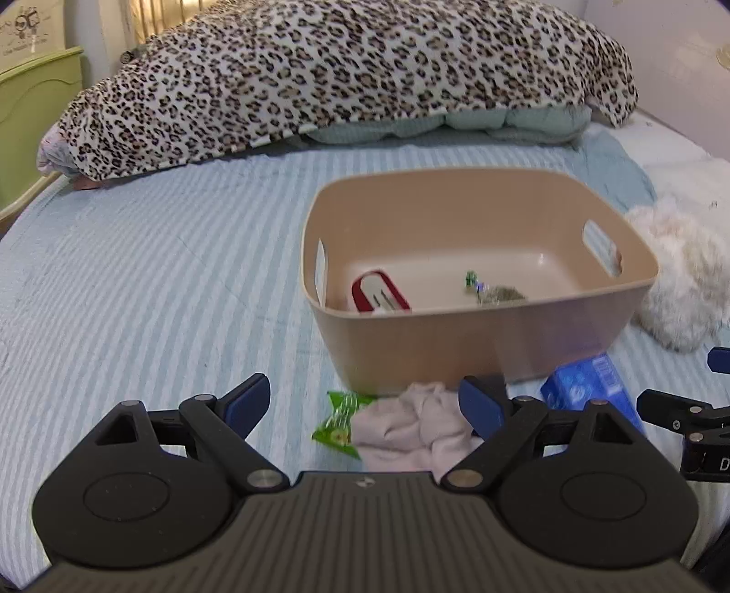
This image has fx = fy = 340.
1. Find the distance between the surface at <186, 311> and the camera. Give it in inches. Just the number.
13.9
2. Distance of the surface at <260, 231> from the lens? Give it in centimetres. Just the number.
45.9
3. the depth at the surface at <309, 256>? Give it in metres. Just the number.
0.264
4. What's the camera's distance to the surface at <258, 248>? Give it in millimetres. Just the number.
430
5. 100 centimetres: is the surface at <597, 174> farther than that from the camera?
No
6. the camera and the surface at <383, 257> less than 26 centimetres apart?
No
